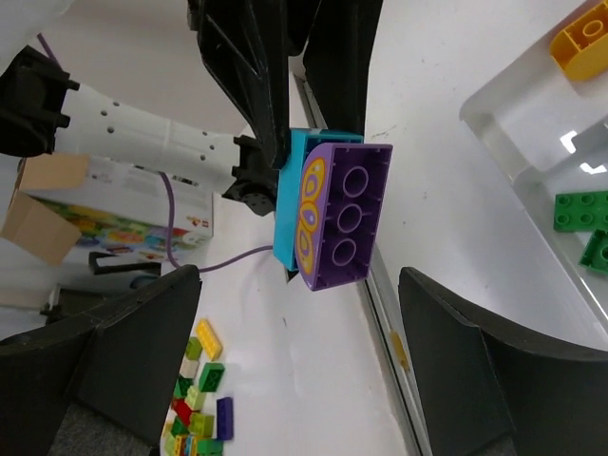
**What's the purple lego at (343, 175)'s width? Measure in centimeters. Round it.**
Best guess: 4 centimeters.

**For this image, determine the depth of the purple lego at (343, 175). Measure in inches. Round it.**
The depth is 6 inches.

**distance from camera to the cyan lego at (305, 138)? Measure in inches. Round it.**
Close to 6 inches.

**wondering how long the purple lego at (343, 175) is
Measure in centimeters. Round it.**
That's around 6 centimeters.

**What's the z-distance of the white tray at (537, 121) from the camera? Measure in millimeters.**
I'd say 356 millimeters.

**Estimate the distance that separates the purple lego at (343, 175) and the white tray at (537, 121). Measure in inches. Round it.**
12 inches or so.

